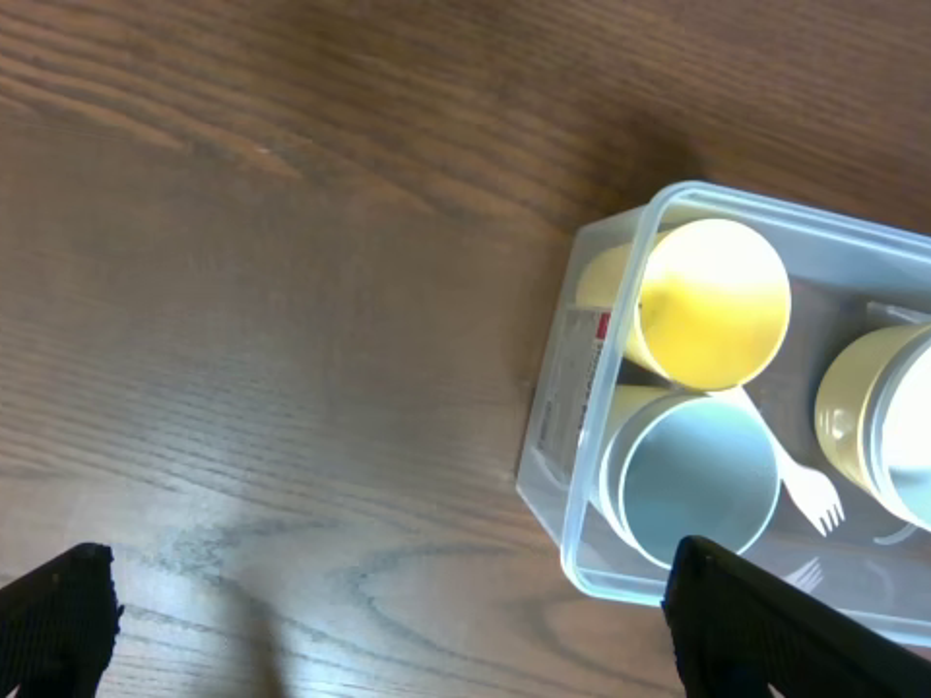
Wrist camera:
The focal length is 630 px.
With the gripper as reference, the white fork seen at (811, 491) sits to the right.
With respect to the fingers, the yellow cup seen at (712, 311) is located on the right.
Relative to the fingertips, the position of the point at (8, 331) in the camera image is higher.
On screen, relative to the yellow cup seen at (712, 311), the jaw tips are lower.
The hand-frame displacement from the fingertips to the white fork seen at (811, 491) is 27.7 cm to the right, 18.5 cm down and 24.9 cm forward.
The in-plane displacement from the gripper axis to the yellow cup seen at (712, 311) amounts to 16.9 cm to the right and 4.9 cm down.
